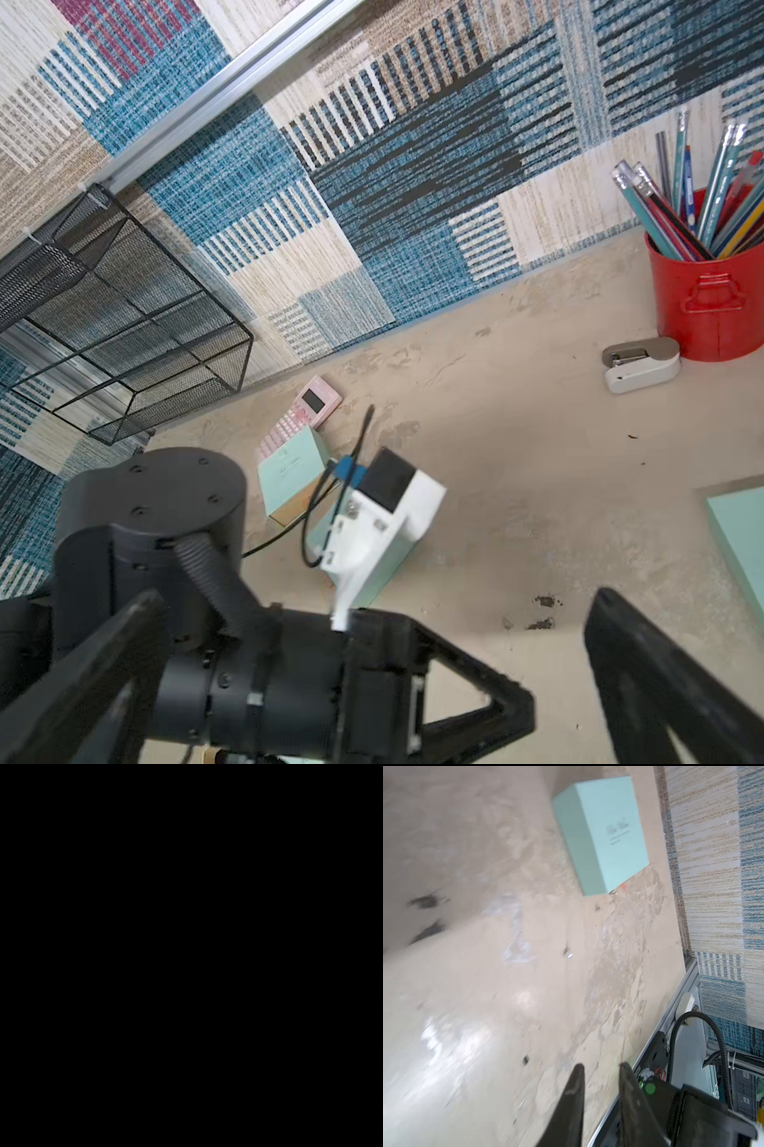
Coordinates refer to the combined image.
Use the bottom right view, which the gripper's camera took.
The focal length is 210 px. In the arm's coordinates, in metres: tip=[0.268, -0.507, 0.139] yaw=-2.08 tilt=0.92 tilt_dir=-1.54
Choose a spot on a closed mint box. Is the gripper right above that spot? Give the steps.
Closed mint box: at (606, 831)
Where the gripper would land: (496, 1013)
Error right in the image ~ 0.088 m
Error up in the image ~ 0.151 m
Image right, in the arm's axes = (cos(yaw), sin(yaw)) = (cos(-2.08), sin(-2.08)) = (-0.487, -0.873)
Image up, in the arm's axes = (-sin(yaw), cos(yaw)) = (0.873, -0.487)
Move = error right * image right + error up * image up = 0.088 * (-0.487, -0.873) + 0.151 * (0.873, -0.487) = (0.089, -0.150) m
Goal = tip + move = (0.268, -0.507) + (0.089, -0.150) = (0.357, -0.657) m
Distance to move = sqrt(0.089**2 + (-0.150)**2) = 0.174 m
Lined up (within 0.02 m)? 0.174 >= 0.02, so no
